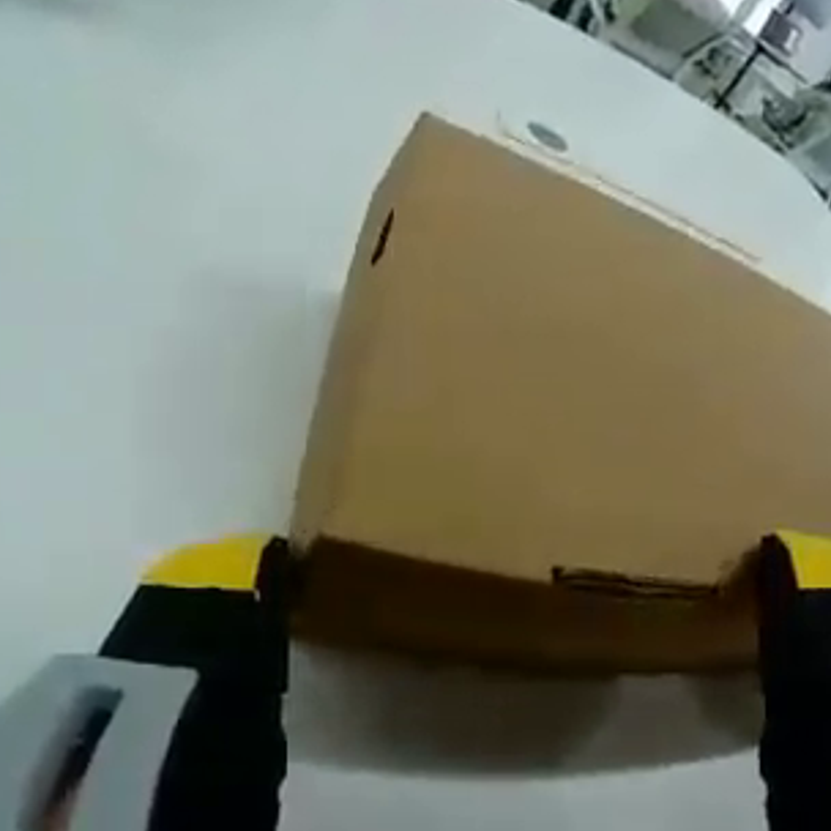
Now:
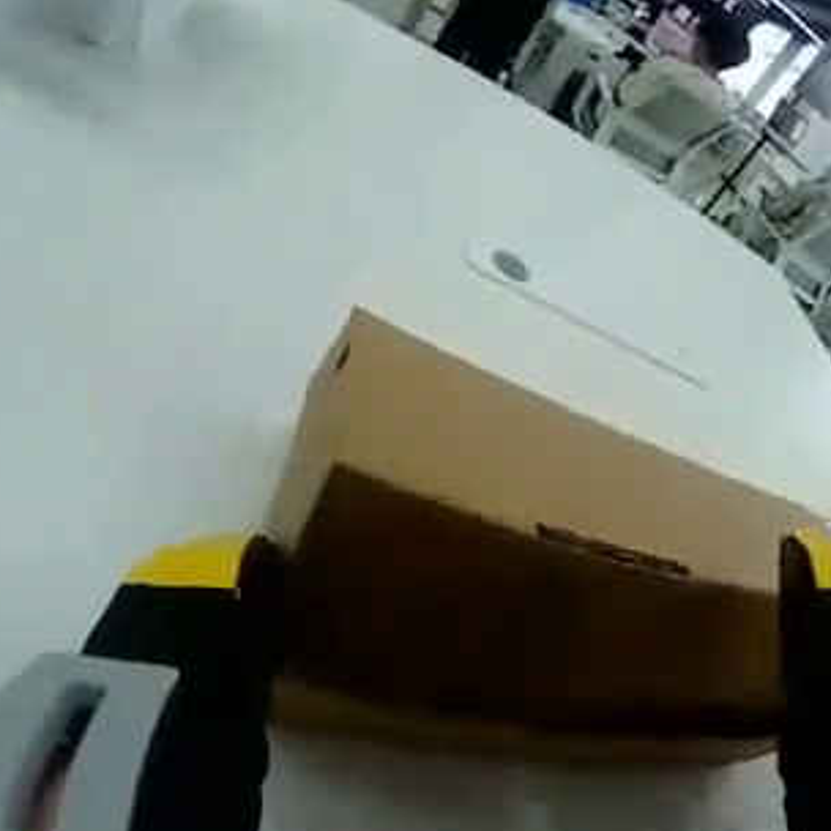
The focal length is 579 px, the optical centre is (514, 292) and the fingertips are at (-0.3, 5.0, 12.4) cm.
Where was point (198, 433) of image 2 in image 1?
[232, 318]
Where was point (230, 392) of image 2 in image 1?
[265, 271]
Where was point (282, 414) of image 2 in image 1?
[330, 278]
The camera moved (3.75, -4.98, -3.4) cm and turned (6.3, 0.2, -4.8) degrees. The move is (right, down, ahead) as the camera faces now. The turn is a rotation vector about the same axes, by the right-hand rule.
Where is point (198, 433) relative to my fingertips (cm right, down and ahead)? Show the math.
In image 1: (232, 318)
Lens distortion: too large to triangulate
Depth: about 24.3 cm
Right of the camera: about -15.2 cm
Down from the camera: about 6.8 cm
From the fingertips = (right, down, depth) - fingertips = (-15.2, 6.8, 24.3) - (-0.3, 5.0, 12.4) = (-14.9, 1.8, 11.9) cm
Is that point where the fingertips would close? no
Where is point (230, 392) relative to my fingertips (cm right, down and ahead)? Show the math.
In image 1: (265, 271)
Lens distortion: too large to triangulate
Depth: about 27.2 cm
Right of the camera: about -14.7 cm
Down from the camera: about 5.2 cm
From the fingertips = (right, down, depth) - fingertips = (-14.7, 5.2, 27.2) - (-0.3, 5.0, 12.4) = (-14.4, 0.2, 14.8) cm
Is that point where the fingertips would close? no
